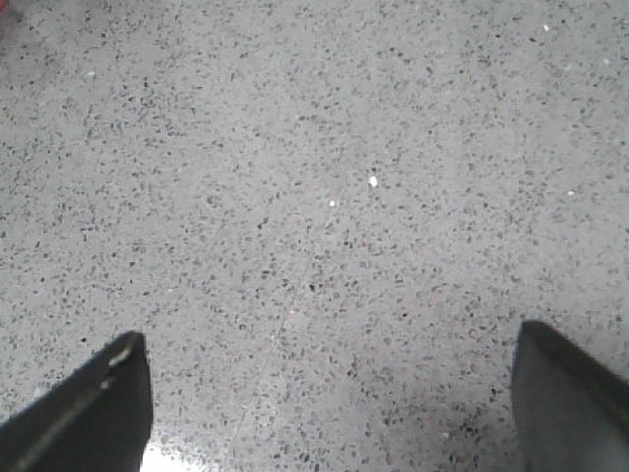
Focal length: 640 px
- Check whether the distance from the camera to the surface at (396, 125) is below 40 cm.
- Yes.
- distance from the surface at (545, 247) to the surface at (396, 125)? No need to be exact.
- 9 cm.
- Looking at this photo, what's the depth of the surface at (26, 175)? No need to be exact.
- 32 cm.
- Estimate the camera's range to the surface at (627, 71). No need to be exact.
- 28 cm.
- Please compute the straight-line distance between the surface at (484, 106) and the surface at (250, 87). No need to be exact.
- 11 cm.
